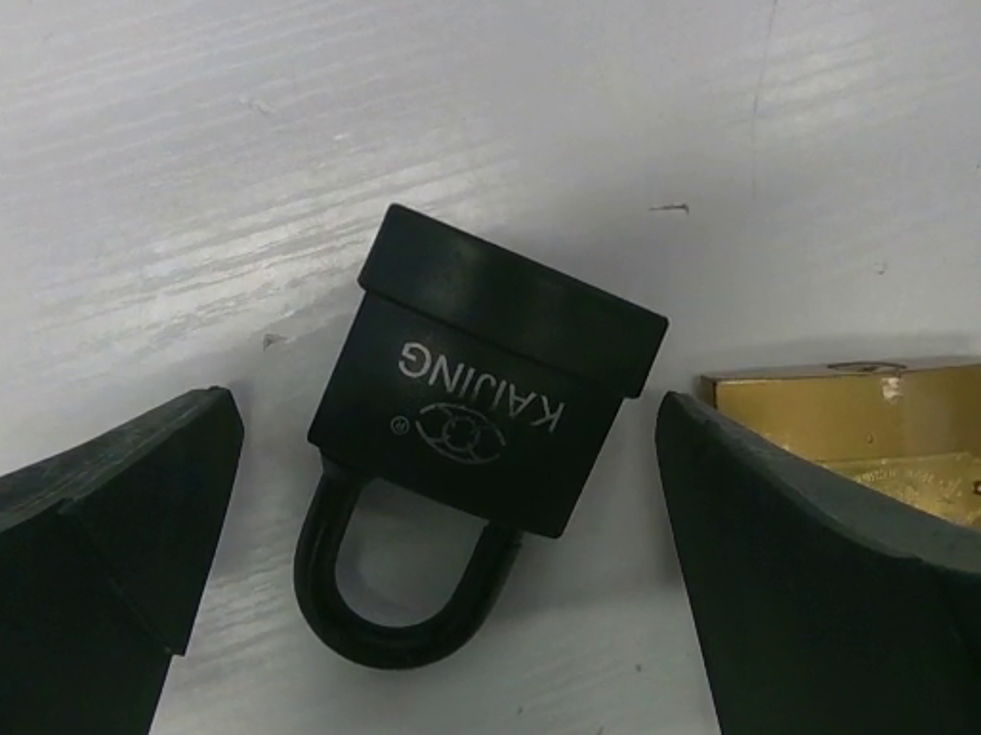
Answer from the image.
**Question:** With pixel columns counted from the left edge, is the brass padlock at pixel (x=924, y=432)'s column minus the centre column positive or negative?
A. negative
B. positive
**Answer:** B

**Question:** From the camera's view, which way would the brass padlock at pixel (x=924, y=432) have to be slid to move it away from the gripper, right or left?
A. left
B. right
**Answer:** B

